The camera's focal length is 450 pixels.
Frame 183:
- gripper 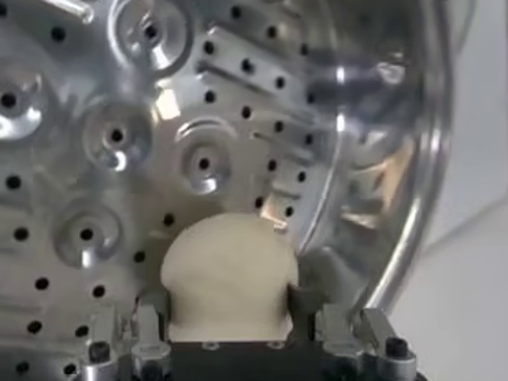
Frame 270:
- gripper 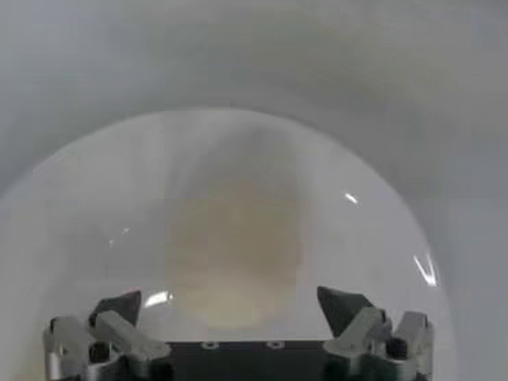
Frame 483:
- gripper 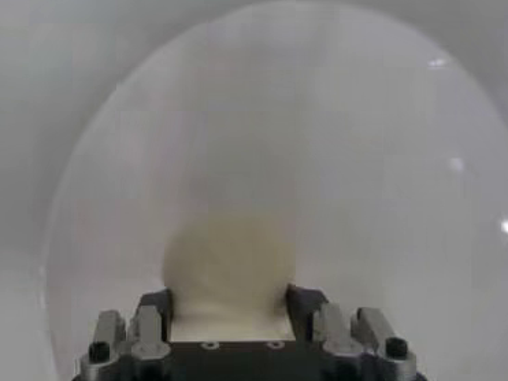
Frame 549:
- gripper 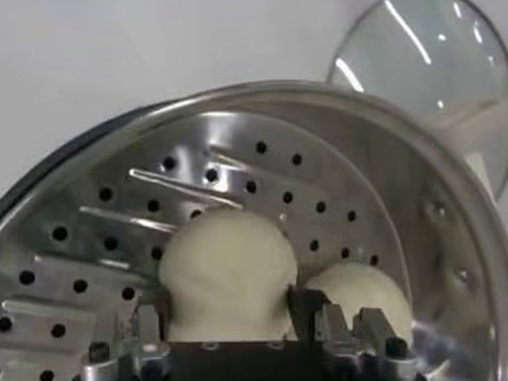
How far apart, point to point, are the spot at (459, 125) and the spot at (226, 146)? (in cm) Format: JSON {"result_cm": 28.8}
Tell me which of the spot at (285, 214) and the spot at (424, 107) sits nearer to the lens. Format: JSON {"result": "spot at (285, 214)"}
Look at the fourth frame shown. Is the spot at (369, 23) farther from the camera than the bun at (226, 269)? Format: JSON {"result": true}
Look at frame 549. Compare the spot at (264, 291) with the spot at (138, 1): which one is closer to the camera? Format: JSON {"result": "spot at (264, 291)"}
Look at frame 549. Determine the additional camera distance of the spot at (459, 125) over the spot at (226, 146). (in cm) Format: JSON {"result_cm": 19.6}
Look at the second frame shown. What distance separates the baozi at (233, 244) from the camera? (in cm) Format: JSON {"result_cm": 26.7}
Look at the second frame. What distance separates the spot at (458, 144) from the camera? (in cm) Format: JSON {"result_cm": 33.0}
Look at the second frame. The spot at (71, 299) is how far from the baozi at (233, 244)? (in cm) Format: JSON {"result_cm": 9.6}
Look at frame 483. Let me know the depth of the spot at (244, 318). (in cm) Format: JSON {"result_cm": 22.5}
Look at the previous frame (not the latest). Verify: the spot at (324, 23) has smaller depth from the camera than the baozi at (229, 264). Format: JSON {"result": false}
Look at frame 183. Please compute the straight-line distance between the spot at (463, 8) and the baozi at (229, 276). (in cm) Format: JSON {"result_cm": 47.6}
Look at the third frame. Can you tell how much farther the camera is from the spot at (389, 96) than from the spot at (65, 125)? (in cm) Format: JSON {"result_cm": 5.3}
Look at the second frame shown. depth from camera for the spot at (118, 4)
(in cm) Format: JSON {"result_cm": 24.8}
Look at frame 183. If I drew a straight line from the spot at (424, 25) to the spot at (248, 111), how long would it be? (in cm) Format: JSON {"result_cm": 9.8}
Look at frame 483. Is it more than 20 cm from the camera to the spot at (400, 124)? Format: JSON {"result": true}
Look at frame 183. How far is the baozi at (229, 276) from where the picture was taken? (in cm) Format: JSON {"result_cm": 22.2}
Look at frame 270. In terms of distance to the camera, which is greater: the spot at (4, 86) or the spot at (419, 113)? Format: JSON {"result": "spot at (419, 113)"}
